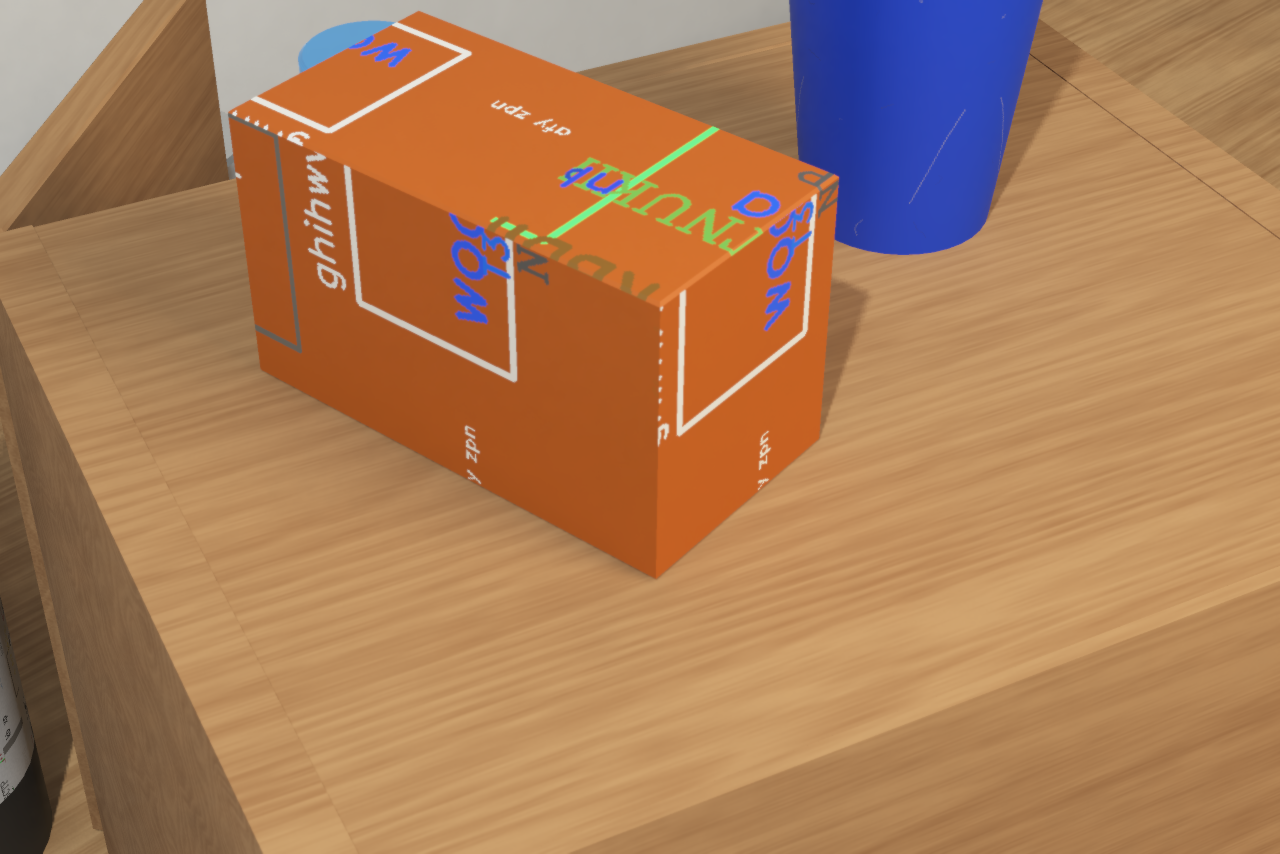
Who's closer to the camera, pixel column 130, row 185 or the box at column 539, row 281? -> The box at column 539, row 281, by the look of it.
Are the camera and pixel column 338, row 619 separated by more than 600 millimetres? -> Nope
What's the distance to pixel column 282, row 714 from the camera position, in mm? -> Roughly 451 millimetres from the viewpoint.
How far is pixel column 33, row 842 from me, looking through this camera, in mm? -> Close to 744 millimetres.
